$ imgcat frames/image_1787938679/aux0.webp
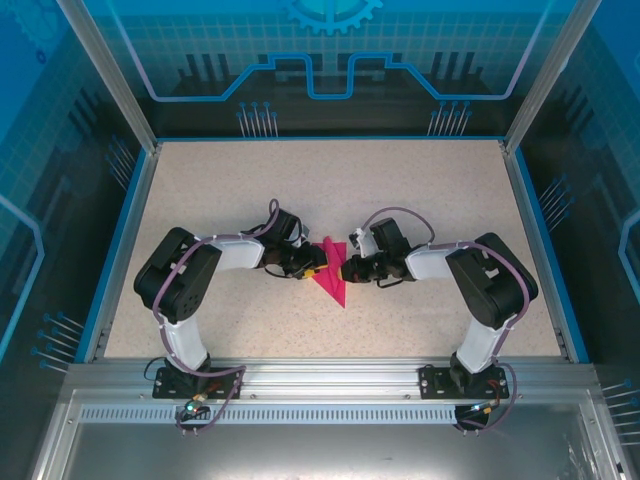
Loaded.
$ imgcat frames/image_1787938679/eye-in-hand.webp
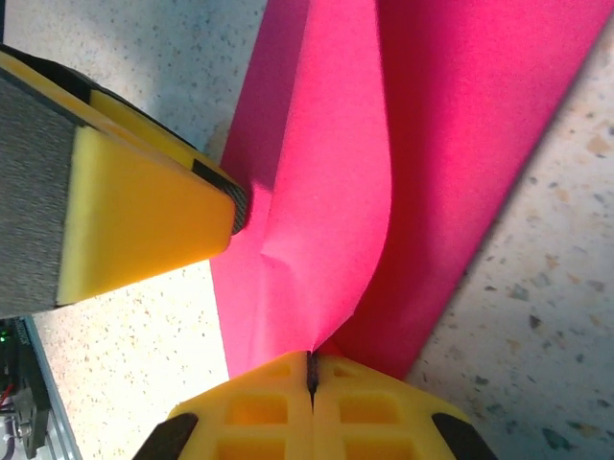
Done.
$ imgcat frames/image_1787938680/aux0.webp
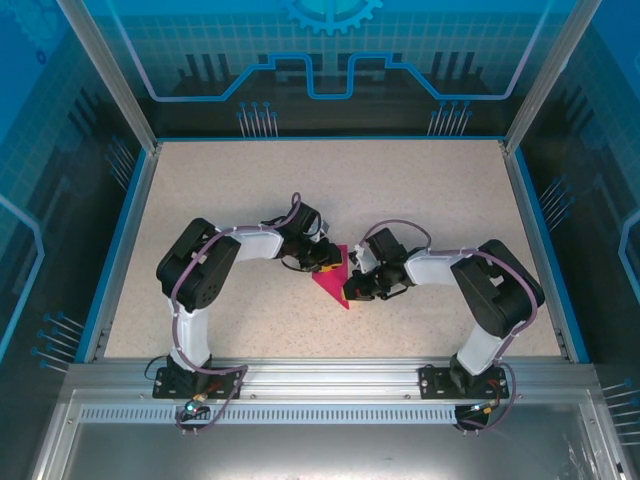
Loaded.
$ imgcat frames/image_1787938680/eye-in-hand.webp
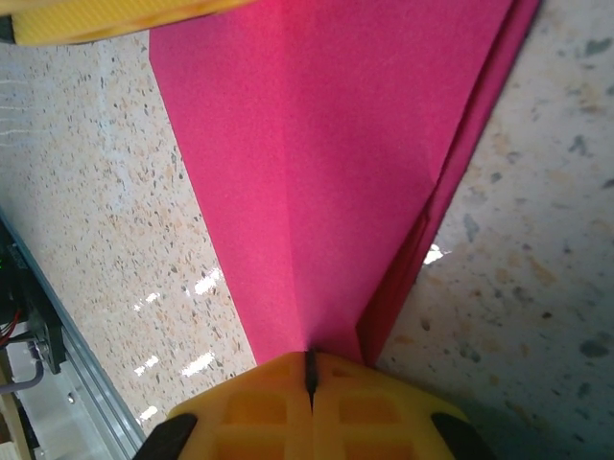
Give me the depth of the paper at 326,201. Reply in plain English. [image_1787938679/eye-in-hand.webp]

Depth: 8.8 cm.

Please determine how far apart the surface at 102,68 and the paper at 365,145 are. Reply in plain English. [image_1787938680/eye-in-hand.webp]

Around 12.2 cm.

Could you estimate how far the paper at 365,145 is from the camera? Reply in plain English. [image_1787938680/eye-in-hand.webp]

6.9 cm from the camera.

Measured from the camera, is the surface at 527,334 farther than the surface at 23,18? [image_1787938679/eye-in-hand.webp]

No

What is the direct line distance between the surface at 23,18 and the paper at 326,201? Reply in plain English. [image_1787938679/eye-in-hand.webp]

That's roughly 45.5 cm.

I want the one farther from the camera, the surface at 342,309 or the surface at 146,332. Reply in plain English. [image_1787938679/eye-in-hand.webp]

It would be the surface at 146,332.

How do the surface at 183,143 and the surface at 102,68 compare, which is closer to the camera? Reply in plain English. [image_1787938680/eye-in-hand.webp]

Pretty sure it's the surface at 183,143.

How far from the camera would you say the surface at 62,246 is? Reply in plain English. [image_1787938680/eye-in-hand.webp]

It's about 24.3 cm away.

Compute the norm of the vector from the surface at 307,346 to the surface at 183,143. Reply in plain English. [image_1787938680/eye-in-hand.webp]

Around 6.8 cm.

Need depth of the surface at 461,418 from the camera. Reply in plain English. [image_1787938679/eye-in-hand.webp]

Its depth is about 6.1 cm.

